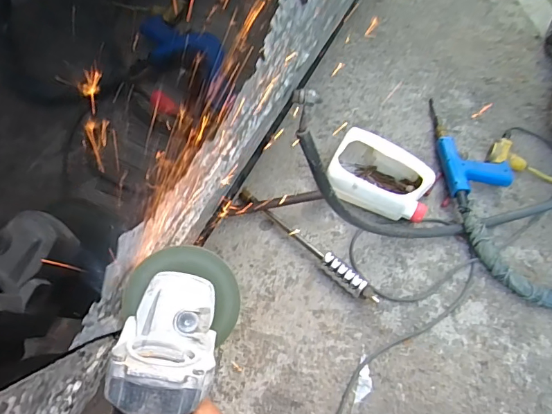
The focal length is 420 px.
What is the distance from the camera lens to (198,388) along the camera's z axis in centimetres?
28.5

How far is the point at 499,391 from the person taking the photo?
30.75 inches

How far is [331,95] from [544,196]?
608 millimetres

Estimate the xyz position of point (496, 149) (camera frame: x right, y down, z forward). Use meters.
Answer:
(0.549, -0.144, 1.035)

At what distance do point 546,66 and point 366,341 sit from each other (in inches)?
40.87

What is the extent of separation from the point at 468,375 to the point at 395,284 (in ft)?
0.734

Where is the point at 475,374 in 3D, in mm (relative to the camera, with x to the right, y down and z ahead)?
(392, 329, 796)

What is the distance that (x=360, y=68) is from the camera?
1.222 meters

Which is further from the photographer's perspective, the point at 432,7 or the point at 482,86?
the point at 432,7

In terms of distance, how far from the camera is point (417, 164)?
97.3 centimetres

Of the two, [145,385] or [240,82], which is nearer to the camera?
[145,385]

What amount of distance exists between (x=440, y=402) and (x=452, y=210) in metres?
0.429

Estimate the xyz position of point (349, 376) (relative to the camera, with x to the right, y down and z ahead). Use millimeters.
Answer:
(140, 323, 784)

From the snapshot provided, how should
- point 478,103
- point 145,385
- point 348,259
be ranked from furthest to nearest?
point 478,103
point 348,259
point 145,385

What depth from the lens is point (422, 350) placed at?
0.811 meters

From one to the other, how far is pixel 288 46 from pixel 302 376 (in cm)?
58.0

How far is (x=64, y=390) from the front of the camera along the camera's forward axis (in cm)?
33.4

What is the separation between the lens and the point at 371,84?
1186 mm

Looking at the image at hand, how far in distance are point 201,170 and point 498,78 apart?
1.130 metres

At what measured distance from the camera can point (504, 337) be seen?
83.7 centimetres

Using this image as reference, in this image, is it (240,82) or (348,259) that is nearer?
(240,82)

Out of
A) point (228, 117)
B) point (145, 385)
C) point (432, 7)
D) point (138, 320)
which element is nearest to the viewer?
point (145, 385)

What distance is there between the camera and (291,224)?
944mm
